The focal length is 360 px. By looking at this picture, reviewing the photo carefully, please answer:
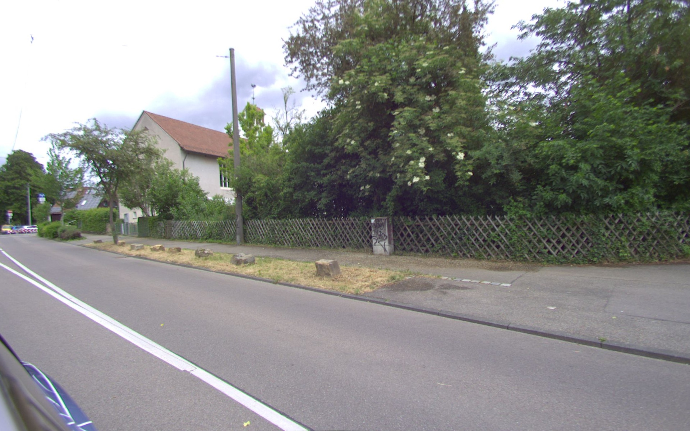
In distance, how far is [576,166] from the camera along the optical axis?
29.3 feet

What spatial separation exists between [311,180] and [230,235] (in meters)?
7.01

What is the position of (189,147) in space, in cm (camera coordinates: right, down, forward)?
(-1877, -809, 4488)

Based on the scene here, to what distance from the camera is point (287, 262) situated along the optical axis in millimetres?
10764

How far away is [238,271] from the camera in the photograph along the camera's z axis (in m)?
9.76

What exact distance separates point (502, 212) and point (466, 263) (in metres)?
2.23

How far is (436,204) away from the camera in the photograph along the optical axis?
10702 millimetres

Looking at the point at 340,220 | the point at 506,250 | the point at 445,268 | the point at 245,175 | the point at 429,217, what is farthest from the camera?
the point at 245,175

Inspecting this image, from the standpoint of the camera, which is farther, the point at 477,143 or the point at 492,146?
the point at 477,143

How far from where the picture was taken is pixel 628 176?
910 cm

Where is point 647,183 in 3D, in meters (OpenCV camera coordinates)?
(7.56, -0.74, 8.80)

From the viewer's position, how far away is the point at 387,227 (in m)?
11.0

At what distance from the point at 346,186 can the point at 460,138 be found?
5086mm

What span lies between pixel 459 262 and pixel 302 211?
7400 mm

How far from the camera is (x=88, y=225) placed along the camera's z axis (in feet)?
129

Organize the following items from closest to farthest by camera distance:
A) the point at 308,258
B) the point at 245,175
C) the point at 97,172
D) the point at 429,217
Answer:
1. the point at 429,217
2. the point at 308,258
3. the point at 245,175
4. the point at 97,172

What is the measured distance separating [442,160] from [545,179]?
2657 millimetres

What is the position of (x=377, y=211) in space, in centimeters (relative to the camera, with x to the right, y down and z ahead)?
(128, -9, 1205)

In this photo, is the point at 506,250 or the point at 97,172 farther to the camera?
the point at 97,172

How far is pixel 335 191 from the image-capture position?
12928mm

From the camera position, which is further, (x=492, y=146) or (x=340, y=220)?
(x=340, y=220)

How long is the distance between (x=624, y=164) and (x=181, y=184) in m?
23.7

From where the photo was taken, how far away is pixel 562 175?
849 centimetres
